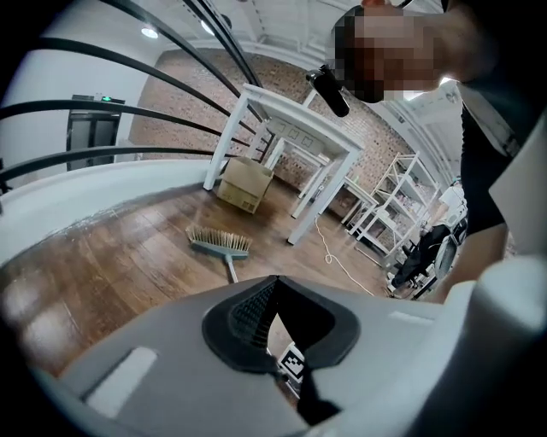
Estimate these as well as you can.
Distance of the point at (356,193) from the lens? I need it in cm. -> 157.4
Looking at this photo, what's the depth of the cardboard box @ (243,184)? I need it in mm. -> 707
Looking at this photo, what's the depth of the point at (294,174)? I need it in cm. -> 201.4
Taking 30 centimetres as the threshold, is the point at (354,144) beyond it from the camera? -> yes
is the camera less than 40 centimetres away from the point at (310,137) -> no
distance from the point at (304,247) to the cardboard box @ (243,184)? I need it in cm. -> 54.8
